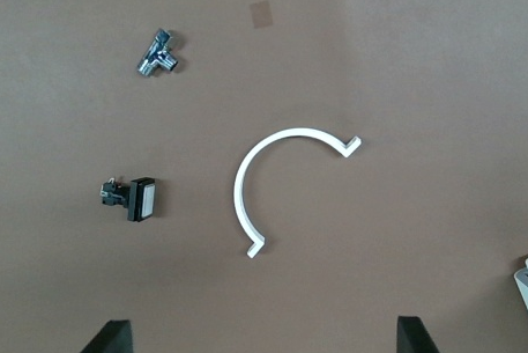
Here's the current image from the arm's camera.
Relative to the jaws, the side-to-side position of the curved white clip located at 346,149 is 2.8 inches to the right.
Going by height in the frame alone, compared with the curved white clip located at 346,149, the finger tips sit lower.
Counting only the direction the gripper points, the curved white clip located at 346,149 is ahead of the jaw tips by 14.9 inches.
